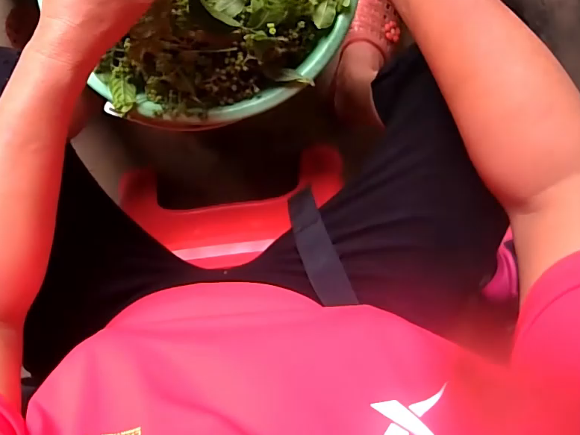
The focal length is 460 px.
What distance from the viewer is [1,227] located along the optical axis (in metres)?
0.257

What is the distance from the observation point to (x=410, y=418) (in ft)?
0.697

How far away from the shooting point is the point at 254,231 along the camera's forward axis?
545 mm

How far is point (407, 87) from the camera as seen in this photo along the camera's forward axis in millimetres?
408

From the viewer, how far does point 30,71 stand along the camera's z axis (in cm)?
25.3

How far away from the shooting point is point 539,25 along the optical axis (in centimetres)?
77.4

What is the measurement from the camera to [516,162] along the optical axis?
0.869 feet

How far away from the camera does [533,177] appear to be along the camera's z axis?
262mm
